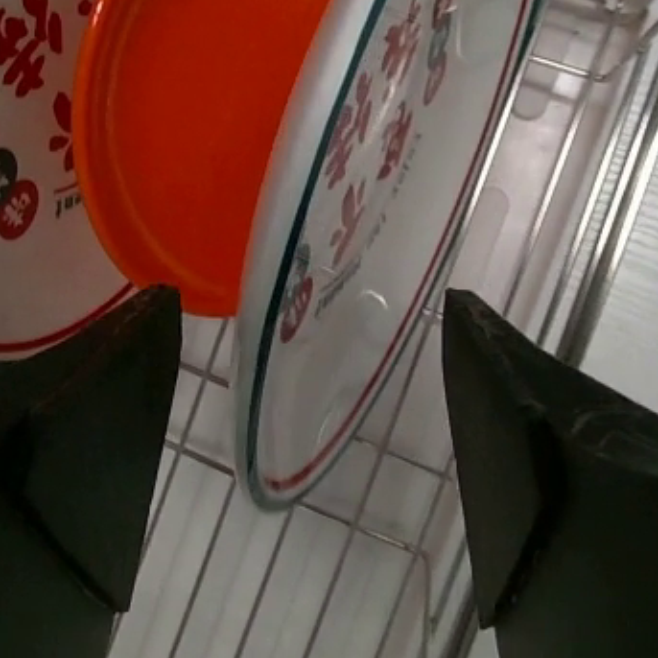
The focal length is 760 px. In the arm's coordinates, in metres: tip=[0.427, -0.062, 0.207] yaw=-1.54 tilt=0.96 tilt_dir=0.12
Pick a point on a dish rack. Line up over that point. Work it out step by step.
Dish rack: at (346, 582)
Where the gripper would land: (307, 305)
Error right in the image ~ -0.015 m, after correcting for the viewing angle (in raw pixels, the point is right of the landing spot)
Error up in the image ~ -0.133 m
Image right, in the arm's axes = (cos(yaw), sin(yaw)) = (cos(-1.54), sin(-1.54)) = (0.031, -1.000)
Image up, in the arm's axes = (-sin(yaw), cos(yaw)) = (1.000, 0.031)
Move = error right * image right + error up * image up = -0.015 * (0.031, -1.000) + (-0.133) * (1.000, 0.031) = (-0.133, 0.011) m
Target = tip + move = (0.427, -0.062) + (-0.133, 0.011) = (0.294, -0.051) m
Length of the move = sqrt((-0.133)**2 + 0.011**2) = 0.133 m
Already lined up (within 0.02 m)? 0.133 >= 0.02, so no
